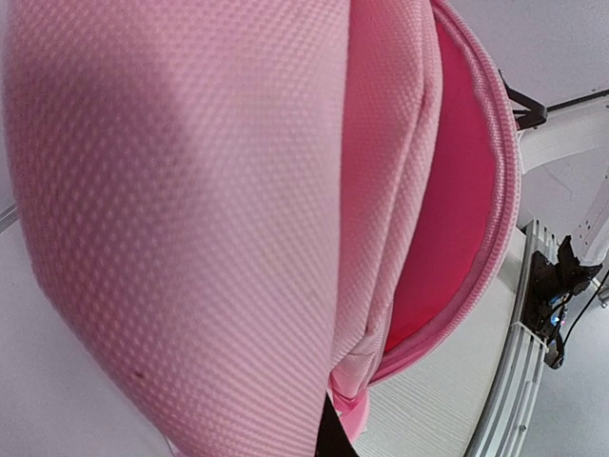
**Question:** Figure out whether pixel [558, 147] or pixel [424, 445] is nearer the camera.
**Answer:** It's pixel [558, 147].

**Question:** Can you tell how far pixel [66, 337] is from the camera?
**Answer:** Pixel [66, 337] sits about 30.3 cm away.

**Question:** Depth-wise, pixel [355, 294] or pixel [147, 274]: which comes first?
**Answer:** Pixel [147, 274] is nearer.

**Question:** depth from camera for pixel [451, 363]
**Answer:** I'd say 40.3 cm.

